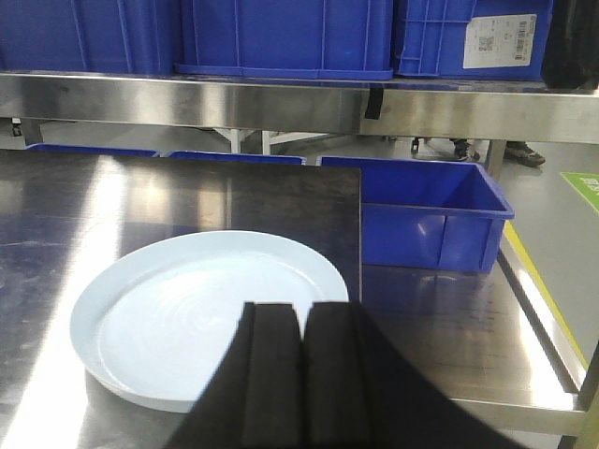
Find the distance between the spot at pixel 80,338 and the camera.
a: 7in b: 11in
b
Which has more distance from the camera: the spot at pixel 478,369 or the spot at pixel 417,136?
a: the spot at pixel 417,136 b: the spot at pixel 478,369
b
Estimate depth: the spot at pixel 492,339.
a: 62in b: 36in
b
Is the spot at pixel 280,173 less than 50in away from where the picture was taken?
a: No b: Yes
b
How far from the camera would you say the spot at pixel 44,167 is?
a: 46in b: 23in
b
Estimate, in the real 3D scene, the distance from the spot at pixel 492,339 to the spot at pixel 44,167.
a: 33in b: 20in
a
Distance of the spot at pixel 445,18 from the lens?
a: 18in b: 27in
b
How far off is the spot at pixel 445,18 from the spot at pixel 280,173?
a: 22in b: 14in
b
